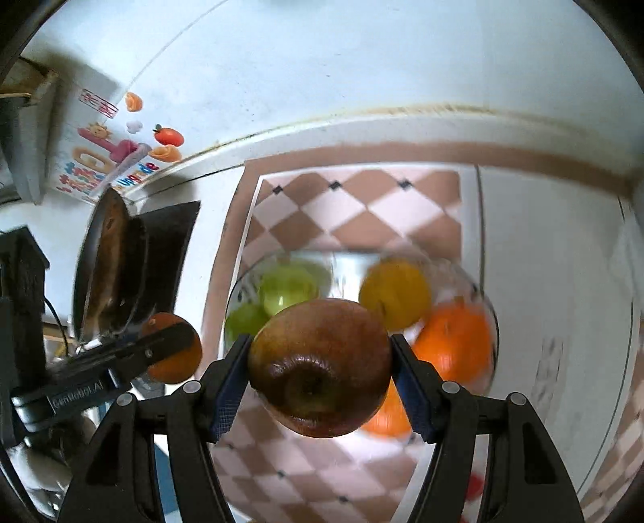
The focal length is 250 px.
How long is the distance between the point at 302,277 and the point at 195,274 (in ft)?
0.746

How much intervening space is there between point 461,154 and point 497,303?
165 millimetres

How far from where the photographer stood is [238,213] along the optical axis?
1.114 feet

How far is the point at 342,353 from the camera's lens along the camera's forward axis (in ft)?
0.262

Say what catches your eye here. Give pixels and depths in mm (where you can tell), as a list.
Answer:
- white counter (543, 250)
- yellow fruit (395, 293): 166 mm
- checkered mat (354, 209): 264 mm
- black hob (173, 241): 399 mm
- glass bowl (481, 297)
- red-green apple (319, 368): 78 mm

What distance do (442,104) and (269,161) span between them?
9.82 inches

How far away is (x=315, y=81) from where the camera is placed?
0.201 m

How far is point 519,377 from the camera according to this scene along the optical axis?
0.157 m

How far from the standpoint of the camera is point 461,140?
220 mm

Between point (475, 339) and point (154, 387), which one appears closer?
point (475, 339)

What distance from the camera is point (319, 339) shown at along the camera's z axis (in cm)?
8.1

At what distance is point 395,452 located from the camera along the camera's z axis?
18.8 centimetres

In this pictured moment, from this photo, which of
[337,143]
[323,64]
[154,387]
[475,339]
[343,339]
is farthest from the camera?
[154,387]

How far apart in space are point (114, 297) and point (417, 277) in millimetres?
410

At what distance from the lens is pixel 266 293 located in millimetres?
221

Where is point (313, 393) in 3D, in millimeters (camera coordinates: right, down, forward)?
(-2, 42, 79)

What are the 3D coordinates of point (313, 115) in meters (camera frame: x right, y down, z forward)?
(-0.008, -0.191, 0.257)
